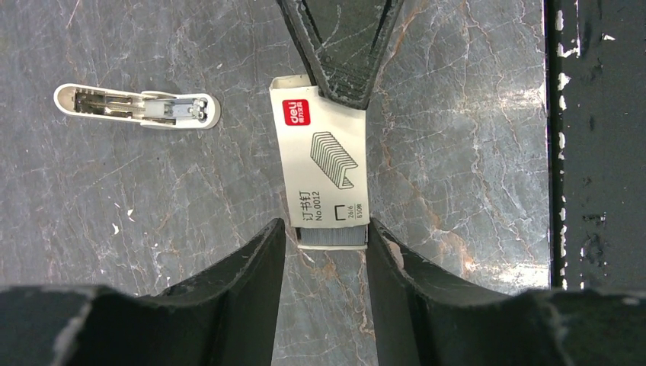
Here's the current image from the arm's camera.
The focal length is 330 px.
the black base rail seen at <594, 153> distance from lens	17.7 cm
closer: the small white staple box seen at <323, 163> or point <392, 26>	Point <392, 26>
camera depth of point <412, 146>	21.1 cm
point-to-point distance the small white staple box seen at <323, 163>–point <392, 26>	4.6 cm
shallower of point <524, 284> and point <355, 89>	Point <355, 89>
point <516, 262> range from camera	19.2 cm
